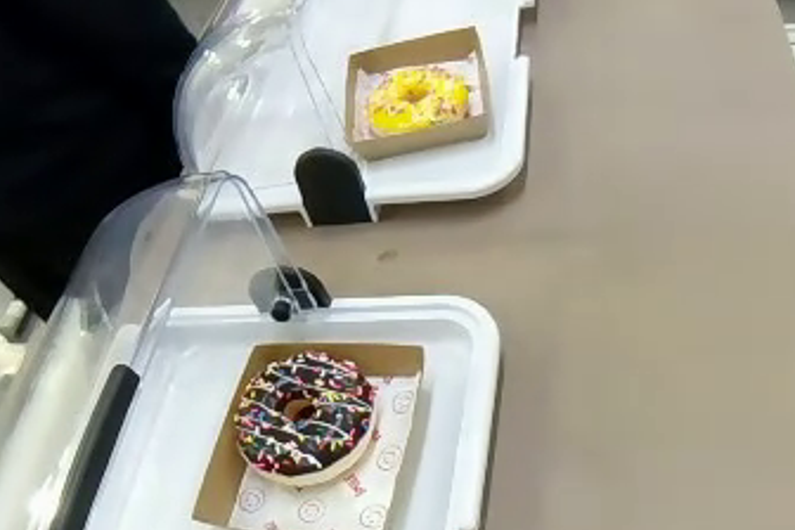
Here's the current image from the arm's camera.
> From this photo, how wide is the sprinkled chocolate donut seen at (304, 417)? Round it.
4 inches or so.
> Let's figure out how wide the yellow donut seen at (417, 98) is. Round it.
It's about 3 inches across.
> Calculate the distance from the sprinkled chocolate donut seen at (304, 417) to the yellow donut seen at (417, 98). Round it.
approx 13 inches
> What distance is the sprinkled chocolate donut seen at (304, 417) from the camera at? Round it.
I'd estimate 23 inches.
